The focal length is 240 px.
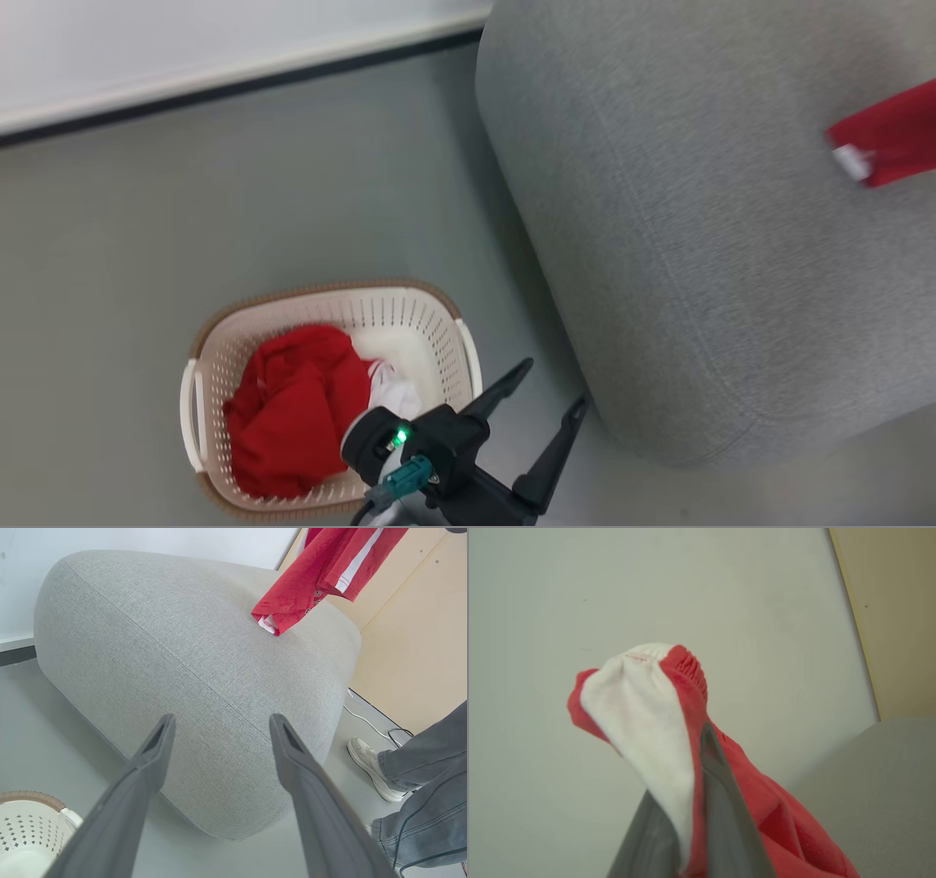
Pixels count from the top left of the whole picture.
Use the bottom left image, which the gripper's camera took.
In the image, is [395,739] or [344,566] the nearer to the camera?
[344,566]

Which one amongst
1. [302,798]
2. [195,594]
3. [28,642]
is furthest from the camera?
[28,642]

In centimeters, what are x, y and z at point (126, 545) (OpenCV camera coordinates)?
(-27.1, -40.3, 58.9)

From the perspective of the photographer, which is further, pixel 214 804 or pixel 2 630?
pixel 2 630

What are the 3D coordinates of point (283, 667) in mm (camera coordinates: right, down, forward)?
(80, -57, 386)

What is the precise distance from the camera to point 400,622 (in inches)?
50.29

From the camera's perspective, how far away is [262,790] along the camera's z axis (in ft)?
1.029

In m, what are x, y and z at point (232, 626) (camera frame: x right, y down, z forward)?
(-0.002, -0.125, 0.393)

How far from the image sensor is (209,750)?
315 mm

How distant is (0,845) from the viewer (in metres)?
0.294

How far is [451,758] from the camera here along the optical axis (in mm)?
664

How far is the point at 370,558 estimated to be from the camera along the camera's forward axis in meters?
0.341

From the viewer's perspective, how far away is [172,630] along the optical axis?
1.100 feet

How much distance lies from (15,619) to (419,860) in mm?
1023

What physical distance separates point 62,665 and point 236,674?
307 mm

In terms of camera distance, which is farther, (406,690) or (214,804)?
(406,690)

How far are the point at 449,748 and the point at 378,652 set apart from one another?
2.807ft

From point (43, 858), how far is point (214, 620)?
1.537 ft

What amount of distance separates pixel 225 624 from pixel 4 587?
45.5 cm

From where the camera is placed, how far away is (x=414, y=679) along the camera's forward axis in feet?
4.368

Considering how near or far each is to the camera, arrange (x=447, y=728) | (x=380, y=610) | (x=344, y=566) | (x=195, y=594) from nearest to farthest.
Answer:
(x=344, y=566) < (x=195, y=594) < (x=447, y=728) < (x=380, y=610)

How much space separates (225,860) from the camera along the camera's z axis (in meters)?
0.478

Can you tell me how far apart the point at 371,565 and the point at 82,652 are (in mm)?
446
